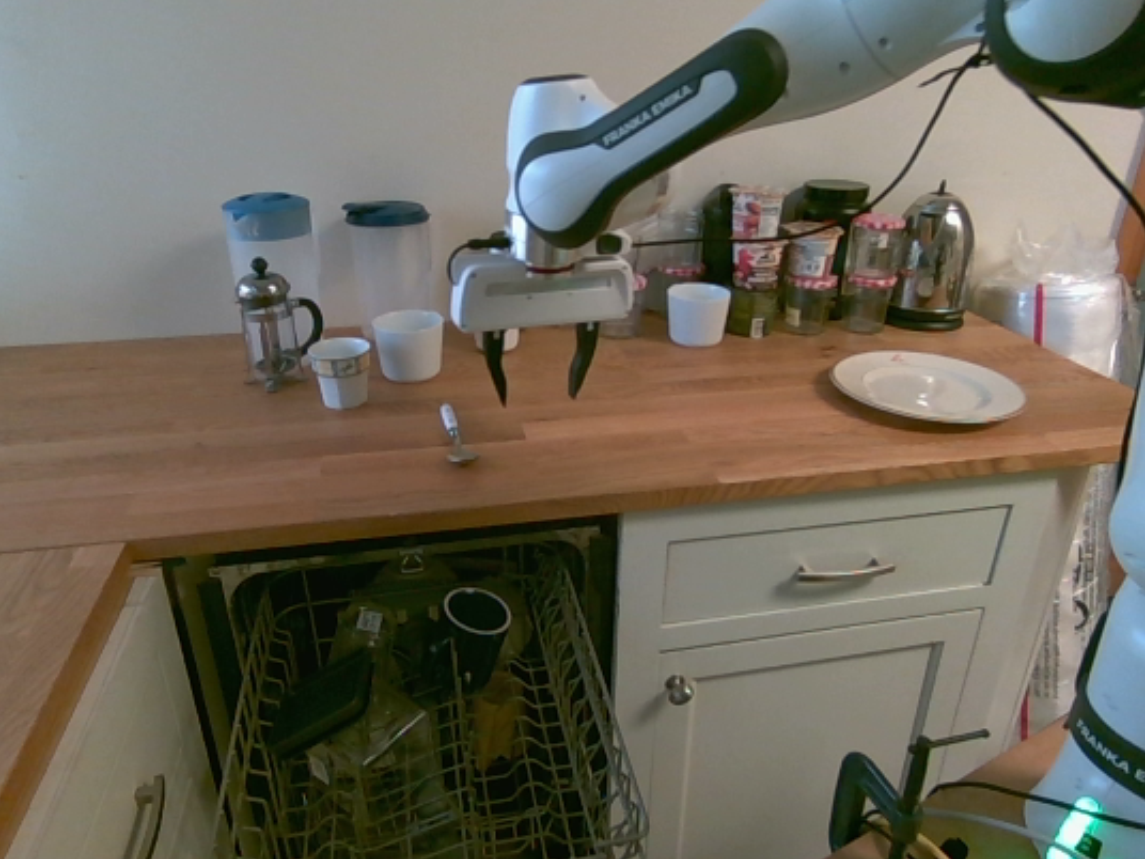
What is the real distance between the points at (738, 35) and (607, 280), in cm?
34.3
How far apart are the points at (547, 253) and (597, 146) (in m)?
0.19
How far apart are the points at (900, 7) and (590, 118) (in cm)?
29.5
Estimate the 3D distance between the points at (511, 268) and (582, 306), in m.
0.10
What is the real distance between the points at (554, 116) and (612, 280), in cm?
19.7
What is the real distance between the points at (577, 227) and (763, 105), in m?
0.18
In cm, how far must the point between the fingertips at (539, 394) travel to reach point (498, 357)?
7.9
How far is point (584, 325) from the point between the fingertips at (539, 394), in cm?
9.8
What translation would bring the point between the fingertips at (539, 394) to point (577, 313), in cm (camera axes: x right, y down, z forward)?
4.2, -8.7, -5.8
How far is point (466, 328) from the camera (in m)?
0.90
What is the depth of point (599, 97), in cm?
80.1
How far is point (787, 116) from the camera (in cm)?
64.6
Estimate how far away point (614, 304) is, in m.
0.94
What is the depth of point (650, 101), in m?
0.66
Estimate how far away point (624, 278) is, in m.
0.93
